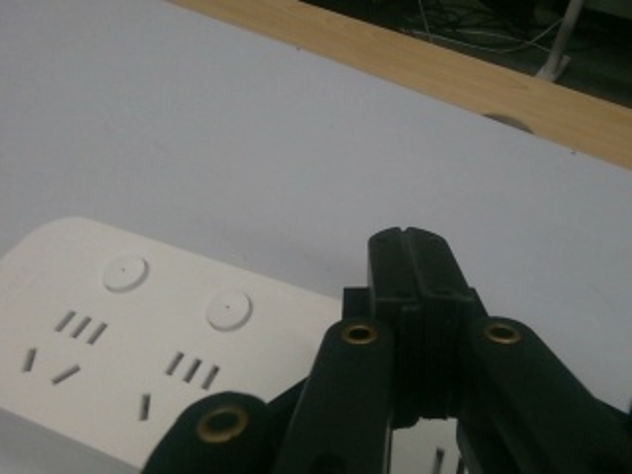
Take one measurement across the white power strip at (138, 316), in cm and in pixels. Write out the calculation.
Actual span ≈ 6.8 cm
Edge pixels: (96, 448), (162, 245)
Span in the image = sqrt((162 - 96)^2 + (448 - 245)^2) = 213 px
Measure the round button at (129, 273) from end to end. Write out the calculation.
Actual span ≈ 1.5 cm
Edge pixels: (103, 273), (147, 273)
Span in the image = 147 - 103 = 44 px
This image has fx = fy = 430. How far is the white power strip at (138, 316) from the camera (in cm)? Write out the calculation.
Distance = focal length * actual span / span in the image = 430 * 6.8 / 213 = 13.7 cm
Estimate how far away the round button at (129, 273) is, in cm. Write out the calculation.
Distance = focal length * actual span / span in the image = 430 * 1.5 / 44 = 14.7 cm
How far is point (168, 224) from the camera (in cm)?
20.6
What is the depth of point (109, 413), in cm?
12.2
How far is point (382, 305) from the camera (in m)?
0.076
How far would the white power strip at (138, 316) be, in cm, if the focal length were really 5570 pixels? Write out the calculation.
Distance = focal length * actual span / span in the image = 5570 * 6.8 / 213 = 177.8 cm
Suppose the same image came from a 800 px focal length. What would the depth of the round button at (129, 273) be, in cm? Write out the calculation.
Distance = focal length * actual span / span in the image = 800 * 1.5 / 44 = 27.3 cm
